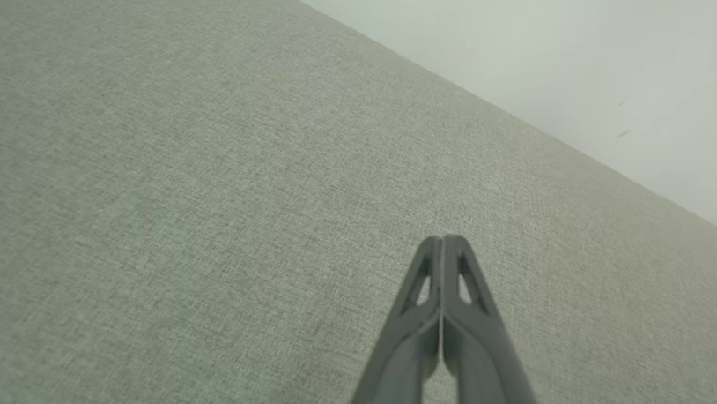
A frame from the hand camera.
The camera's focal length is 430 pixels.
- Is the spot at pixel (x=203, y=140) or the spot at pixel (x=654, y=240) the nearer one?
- the spot at pixel (x=203, y=140)
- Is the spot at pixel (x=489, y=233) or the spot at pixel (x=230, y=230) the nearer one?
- the spot at pixel (x=230, y=230)
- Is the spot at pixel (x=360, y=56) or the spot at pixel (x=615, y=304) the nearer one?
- the spot at pixel (x=615, y=304)
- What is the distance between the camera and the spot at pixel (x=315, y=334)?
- approximately 7.1 in
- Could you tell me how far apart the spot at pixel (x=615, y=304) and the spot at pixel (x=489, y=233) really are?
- approximately 3.7 in
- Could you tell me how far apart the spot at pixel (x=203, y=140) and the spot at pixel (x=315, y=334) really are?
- approximately 4.7 in
